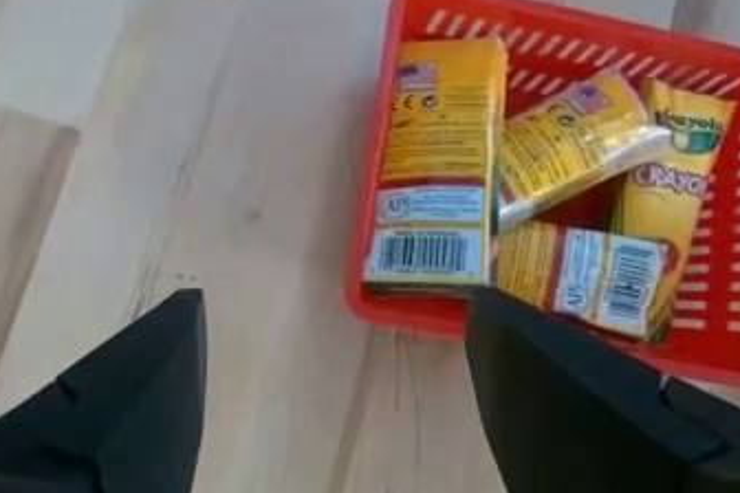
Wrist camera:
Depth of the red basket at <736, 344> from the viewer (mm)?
246mm
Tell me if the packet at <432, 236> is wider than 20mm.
yep
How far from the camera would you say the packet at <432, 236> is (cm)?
21cm
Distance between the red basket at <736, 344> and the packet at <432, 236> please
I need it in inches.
5in
